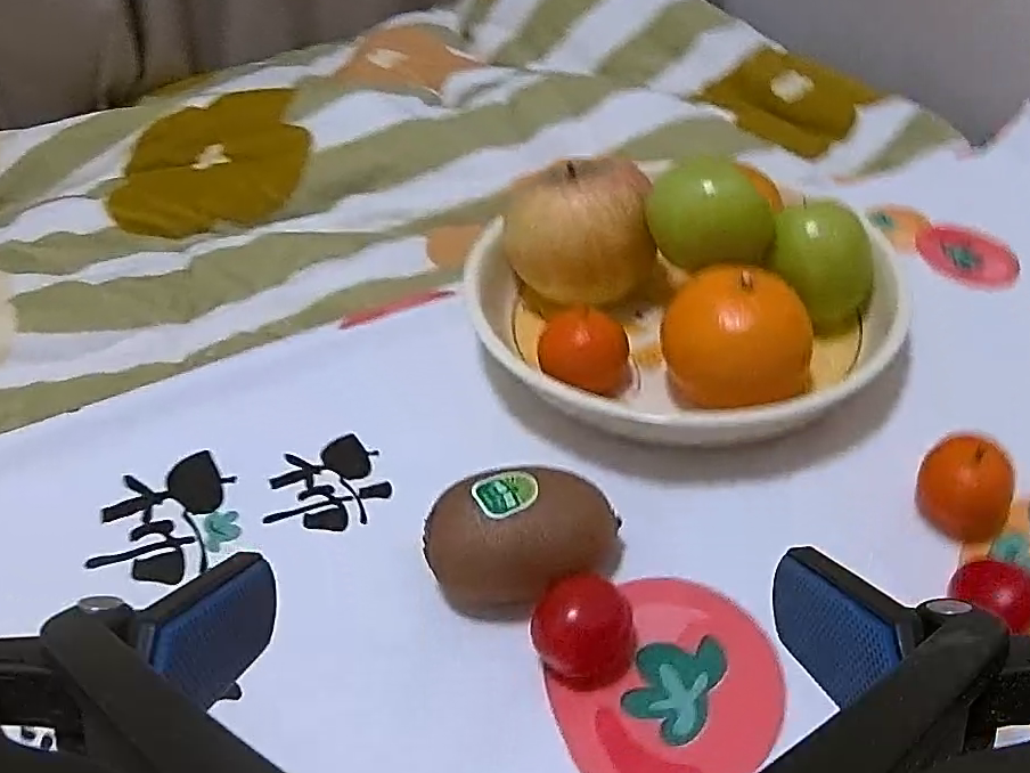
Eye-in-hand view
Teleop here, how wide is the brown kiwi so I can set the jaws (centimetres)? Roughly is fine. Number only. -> 4
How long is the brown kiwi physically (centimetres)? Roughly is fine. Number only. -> 6
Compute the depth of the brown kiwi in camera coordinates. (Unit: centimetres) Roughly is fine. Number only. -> 27
